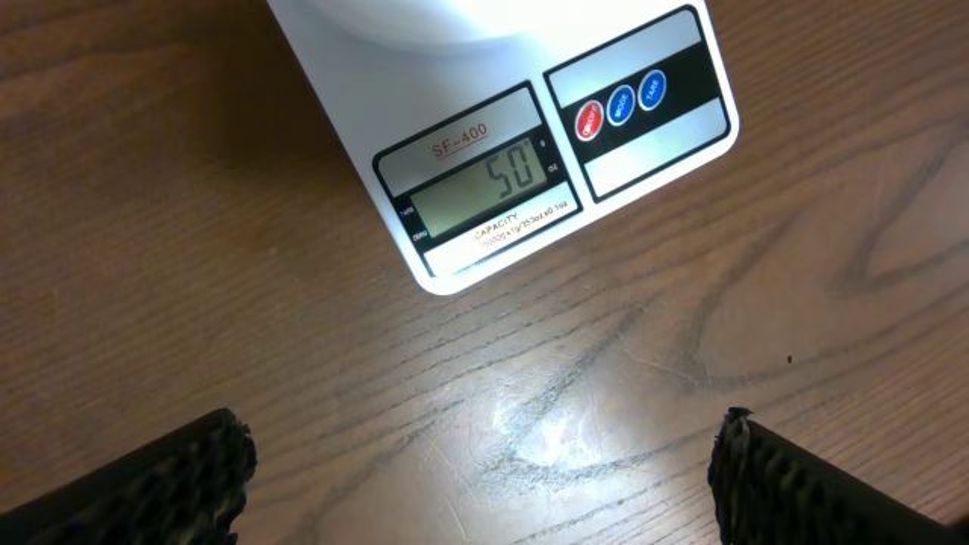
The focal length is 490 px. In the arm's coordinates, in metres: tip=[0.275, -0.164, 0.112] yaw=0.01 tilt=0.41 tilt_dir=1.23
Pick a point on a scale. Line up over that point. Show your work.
Scale: at (500, 167)
Where the gripper would land: (446, 330)
Error right in the image ≈ 0.020 m
Error up in the image ≈ 0.068 m
Image right, in the arm's axes = (cos(yaw), sin(yaw)) = (cos(0.01), sin(0.01)) = (1.000, 0.010)
Image up, in the arm's axes = (-sin(yaw), cos(yaw)) = (-0.010, 1.000)
Move = error right × image right + error up × image up = 0.020 × (1.000, 0.010) + 0.068 × (-0.010, 1.000) = (0.019, 0.068) m
New position = tip + move = (0.275, -0.164) + (0.019, 0.068) = (0.294, -0.096) m
Length of the move = √(0.019² + 0.068²) = 0.071 m
Lined up before the move (within 0.02 m)? 0.071 ≥ 0.02, so no
